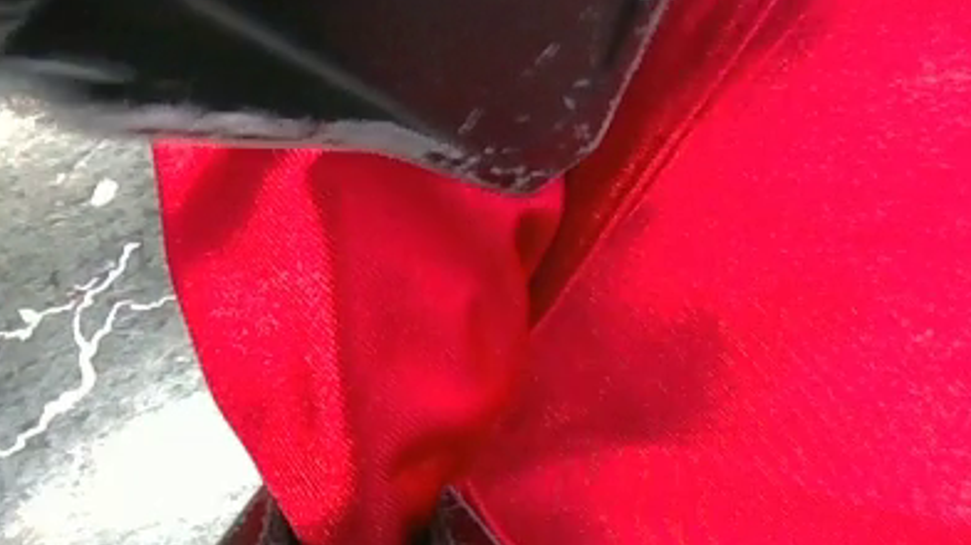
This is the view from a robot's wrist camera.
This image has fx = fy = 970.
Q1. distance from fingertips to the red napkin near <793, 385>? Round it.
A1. 7 centimetres

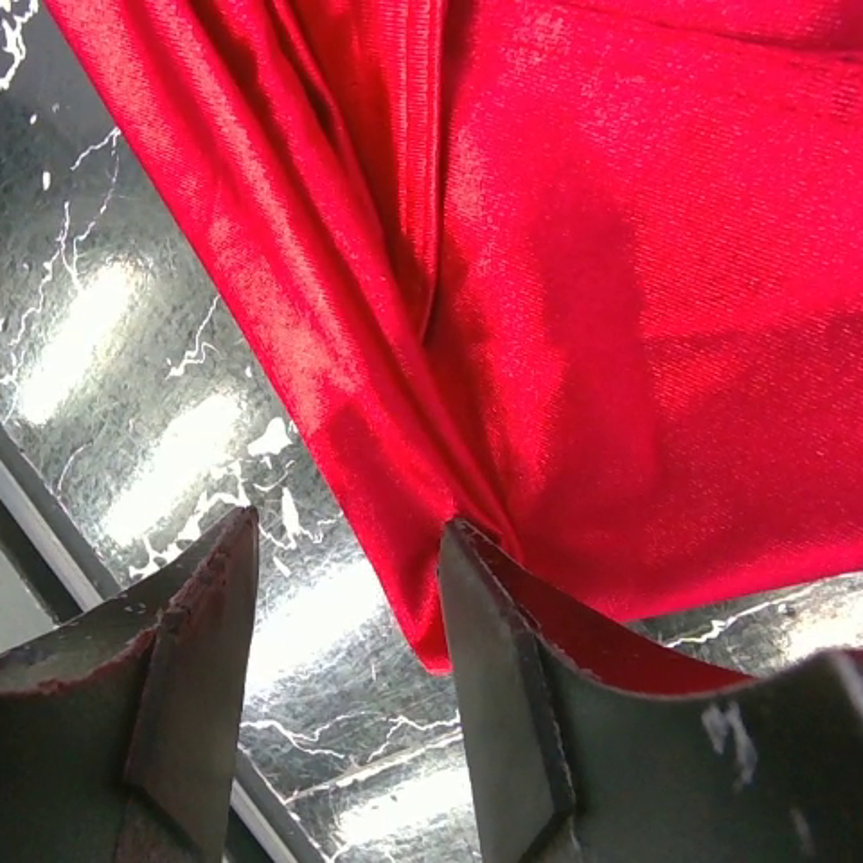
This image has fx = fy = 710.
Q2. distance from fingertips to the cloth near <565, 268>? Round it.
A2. 7 centimetres

